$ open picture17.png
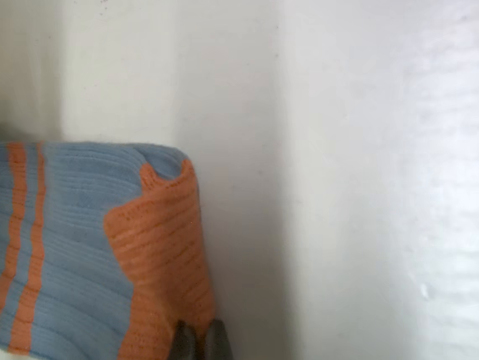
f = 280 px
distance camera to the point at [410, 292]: 0.084 m
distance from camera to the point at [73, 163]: 0.109 m
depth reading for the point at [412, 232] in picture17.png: 0.083 m
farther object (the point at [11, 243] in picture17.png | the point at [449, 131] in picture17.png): the point at [11, 243] in picture17.png
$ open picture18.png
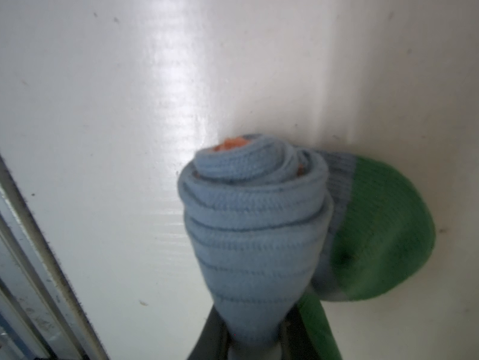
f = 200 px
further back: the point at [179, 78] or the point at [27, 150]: the point at [27, 150]
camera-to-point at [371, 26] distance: 0.065 m
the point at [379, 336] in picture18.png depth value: 0.130 m
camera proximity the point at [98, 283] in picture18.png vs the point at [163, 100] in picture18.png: the point at [163, 100] in picture18.png
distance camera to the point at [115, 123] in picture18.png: 0.093 m
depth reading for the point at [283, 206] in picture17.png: 0.093 m
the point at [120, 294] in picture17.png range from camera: 0.106 m
